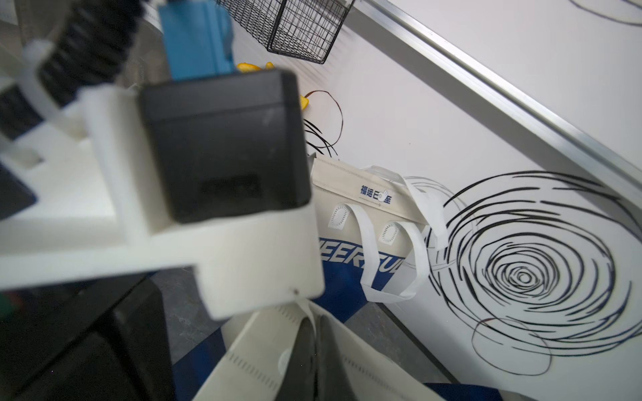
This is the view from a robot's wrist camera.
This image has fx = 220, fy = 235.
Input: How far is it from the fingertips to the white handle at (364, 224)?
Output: That's about 17 centimetres.
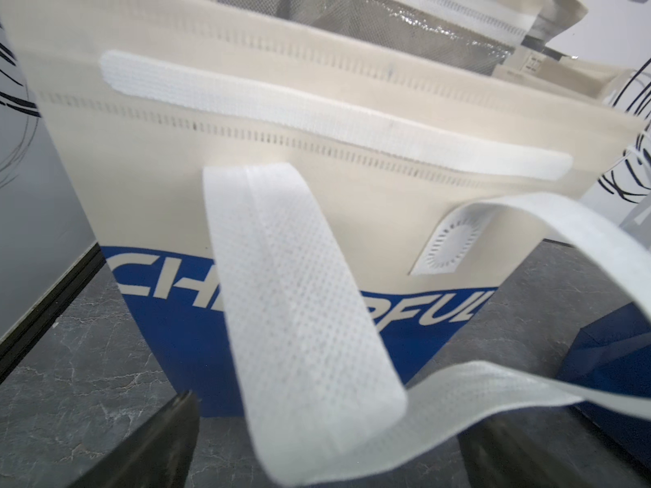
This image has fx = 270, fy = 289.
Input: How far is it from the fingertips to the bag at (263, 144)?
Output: That's about 8 centimetres.
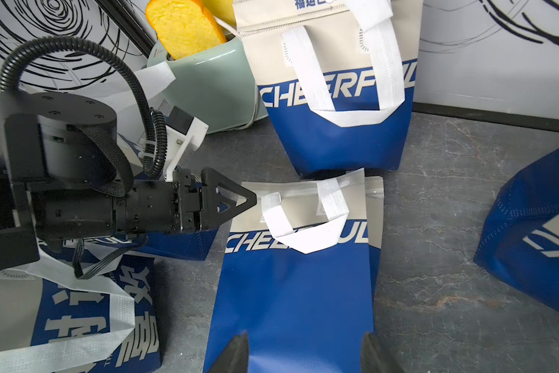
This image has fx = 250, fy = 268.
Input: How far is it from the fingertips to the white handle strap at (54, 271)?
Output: That's about 36 centimetres.
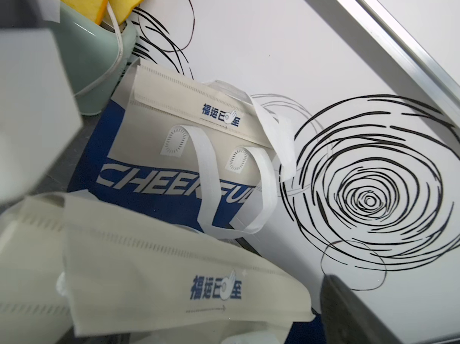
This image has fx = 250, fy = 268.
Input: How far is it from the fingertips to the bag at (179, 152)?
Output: That's about 18 centimetres.
